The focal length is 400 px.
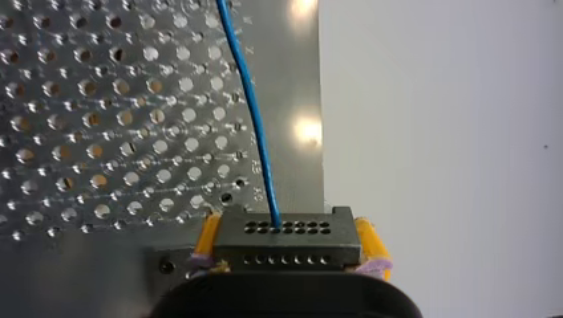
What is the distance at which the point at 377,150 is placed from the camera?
0.33m

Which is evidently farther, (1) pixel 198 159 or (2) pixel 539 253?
(2) pixel 539 253

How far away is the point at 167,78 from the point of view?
258mm

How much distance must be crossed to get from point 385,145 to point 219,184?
0.14 metres

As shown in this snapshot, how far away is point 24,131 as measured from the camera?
0.801ft

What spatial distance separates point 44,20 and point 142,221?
0.14 metres

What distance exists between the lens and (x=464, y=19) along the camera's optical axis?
0.33 m

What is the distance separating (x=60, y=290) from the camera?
0.858 feet

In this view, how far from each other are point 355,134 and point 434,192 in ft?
0.31

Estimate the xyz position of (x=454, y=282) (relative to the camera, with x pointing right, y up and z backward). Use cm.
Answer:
(15.8, -10.4, -37.1)

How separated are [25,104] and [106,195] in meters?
0.07

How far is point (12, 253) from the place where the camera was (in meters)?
0.25

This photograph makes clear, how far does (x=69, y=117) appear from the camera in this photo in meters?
0.25

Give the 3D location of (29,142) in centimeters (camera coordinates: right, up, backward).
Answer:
(-15.5, 1.7, -24.6)

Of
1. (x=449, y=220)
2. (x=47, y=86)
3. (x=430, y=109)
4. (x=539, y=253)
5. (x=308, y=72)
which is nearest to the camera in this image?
(x=47, y=86)

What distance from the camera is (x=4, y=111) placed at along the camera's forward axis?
0.789 ft

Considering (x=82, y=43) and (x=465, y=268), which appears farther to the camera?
(x=465, y=268)
